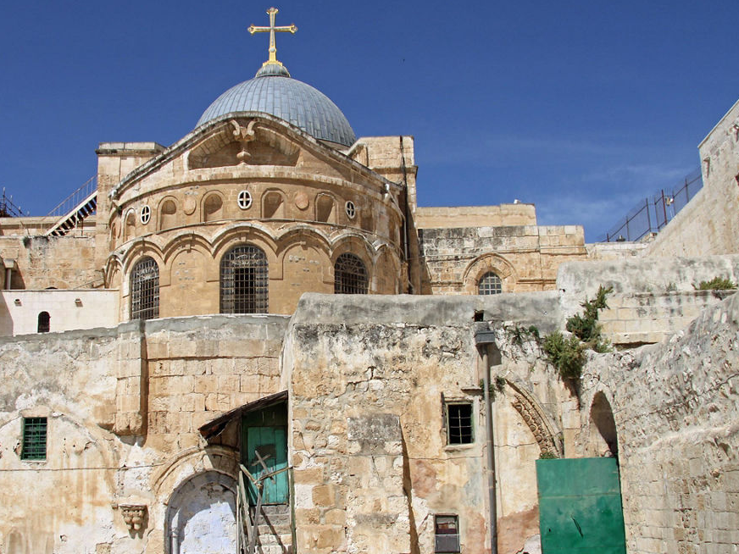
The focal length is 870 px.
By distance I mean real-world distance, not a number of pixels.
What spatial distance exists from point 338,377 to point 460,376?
5.70ft

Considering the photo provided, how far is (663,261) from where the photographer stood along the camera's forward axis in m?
12.8

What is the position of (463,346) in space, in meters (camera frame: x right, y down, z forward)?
(1.32, 0.99, 12.56)

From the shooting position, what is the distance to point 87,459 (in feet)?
48.5

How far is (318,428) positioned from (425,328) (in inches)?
82.5

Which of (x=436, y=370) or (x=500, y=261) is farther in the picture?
(x=500, y=261)

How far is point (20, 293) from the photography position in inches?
853

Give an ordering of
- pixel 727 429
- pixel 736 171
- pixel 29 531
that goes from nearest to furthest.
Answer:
pixel 727 429 < pixel 29 531 < pixel 736 171

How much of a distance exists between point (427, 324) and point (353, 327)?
107 centimetres

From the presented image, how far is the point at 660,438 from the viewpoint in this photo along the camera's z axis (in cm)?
988

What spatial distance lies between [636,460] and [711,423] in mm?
1997

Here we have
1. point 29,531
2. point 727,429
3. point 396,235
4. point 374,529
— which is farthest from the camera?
point 396,235

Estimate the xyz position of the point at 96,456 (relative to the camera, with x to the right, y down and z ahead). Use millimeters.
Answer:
(-4732, 3105, 14774)

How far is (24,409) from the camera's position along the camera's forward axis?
15.1m

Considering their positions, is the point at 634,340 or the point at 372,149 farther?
the point at 372,149

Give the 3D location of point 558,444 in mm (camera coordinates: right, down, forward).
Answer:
(2613, 2322, 12288)

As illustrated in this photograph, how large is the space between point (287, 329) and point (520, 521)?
489cm

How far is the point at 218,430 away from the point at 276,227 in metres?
6.36

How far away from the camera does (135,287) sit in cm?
2037

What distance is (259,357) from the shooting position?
1509 centimetres

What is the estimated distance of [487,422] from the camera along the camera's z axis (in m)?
12.2

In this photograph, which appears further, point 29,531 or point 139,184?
point 139,184

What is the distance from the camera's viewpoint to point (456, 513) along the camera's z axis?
474 inches
